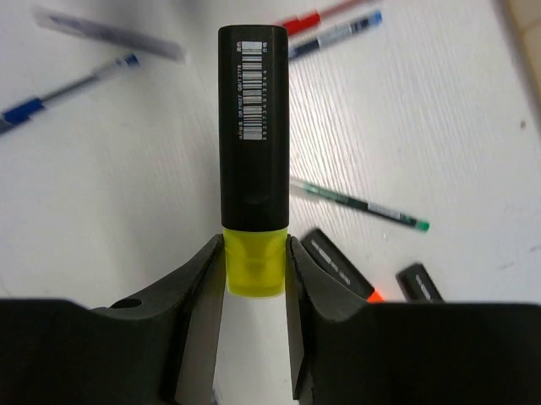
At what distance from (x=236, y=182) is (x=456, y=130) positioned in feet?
0.810

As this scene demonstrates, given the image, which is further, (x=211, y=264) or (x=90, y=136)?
(x=90, y=136)

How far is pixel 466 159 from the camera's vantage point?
290 mm

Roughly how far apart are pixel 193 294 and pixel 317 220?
0.211 metres

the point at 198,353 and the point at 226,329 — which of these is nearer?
the point at 198,353

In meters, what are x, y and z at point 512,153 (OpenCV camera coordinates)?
(0.216, -0.048, 0.292)

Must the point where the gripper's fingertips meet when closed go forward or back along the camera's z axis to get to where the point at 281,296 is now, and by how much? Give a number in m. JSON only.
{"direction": "forward", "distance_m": 0.141}

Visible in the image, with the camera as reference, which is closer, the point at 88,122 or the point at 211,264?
the point at 211,264

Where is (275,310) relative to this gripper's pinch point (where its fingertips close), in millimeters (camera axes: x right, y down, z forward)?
(11, 75, 142)

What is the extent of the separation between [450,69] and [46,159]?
1.150ft

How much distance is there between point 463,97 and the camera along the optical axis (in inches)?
11.24

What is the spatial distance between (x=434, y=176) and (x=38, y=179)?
1.107 ft

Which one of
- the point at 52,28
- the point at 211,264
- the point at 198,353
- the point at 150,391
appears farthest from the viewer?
the point at 52,28

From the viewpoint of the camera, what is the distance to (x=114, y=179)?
0.902ft

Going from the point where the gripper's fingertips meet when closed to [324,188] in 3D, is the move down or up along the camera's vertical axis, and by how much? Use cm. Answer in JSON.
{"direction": "up", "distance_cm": 3.3}

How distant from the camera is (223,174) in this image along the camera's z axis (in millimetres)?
127

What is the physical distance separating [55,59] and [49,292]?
19.4 centimetres

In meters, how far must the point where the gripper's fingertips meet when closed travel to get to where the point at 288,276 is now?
0.034

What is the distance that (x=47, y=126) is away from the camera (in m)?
0.269

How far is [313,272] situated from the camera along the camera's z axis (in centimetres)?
10.0

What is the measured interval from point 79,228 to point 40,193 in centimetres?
4.2

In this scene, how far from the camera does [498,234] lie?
29.7 cm

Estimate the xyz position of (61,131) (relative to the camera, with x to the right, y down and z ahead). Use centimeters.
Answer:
(-17.2, -6.3, 27.0)

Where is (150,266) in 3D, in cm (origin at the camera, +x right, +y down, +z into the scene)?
(-10.3, 5.0, 28.2)

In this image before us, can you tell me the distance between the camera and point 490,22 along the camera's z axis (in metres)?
0.281

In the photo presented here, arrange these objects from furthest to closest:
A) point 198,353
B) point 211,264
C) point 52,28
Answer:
point 52,28 → point 211,264 → point 198,353

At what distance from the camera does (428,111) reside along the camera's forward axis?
0.285m
